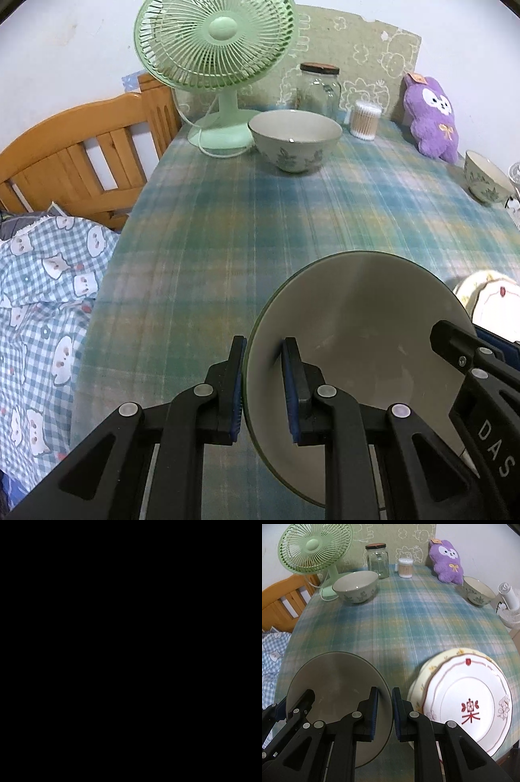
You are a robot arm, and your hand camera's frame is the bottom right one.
How much greater is the camera distance to the plaid tablecloth at <405, 623> than to the yellow-rimmed plate at <434, 663>? Roughly is fine. Answer in a sentence.
=> It's 97 millimetres deeper.
When you look at this photo, can you tell me which of the two, the cotton-swab tub at <405, 567> or the surface at <413, 665>, is positioned farther away from the camera that took it? Answer in a sentence.
=> The more distant is the cotton-swab tub at <405, 567>.
Give me the direct distance from the plaid tablecloth at <405, 623> to the cotton-swab tub at <405, 567>. Roughly is fine. Answer in a sentence.
=> I'd say 259 millimetres.
Going by depth from the camera, is the surface at <279, 658> the nearer one relative to the surface at <348, 600>? (Y/N)
=> N
distance camera the surface at <379, 640>
Roughly is fine. Answer in a sentence.
=> The surface at <379, 640> sits about 251 millimetres away.
What distance separates the surface at <317, 589> from the camera? Roughly is fine. Tell me briefly.
=> Looks like 411 millimetres.
